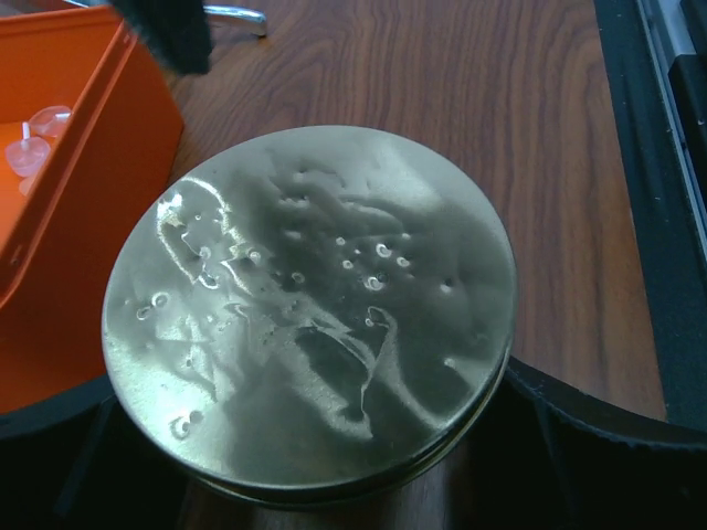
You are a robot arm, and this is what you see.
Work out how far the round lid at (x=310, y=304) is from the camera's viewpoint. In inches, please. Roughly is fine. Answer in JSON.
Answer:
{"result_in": 3}
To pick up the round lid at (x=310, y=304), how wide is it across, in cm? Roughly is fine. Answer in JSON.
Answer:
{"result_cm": 8}
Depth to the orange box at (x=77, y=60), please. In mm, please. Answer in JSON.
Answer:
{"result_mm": 229}
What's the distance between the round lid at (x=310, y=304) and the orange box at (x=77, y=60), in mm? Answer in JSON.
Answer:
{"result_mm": 238}
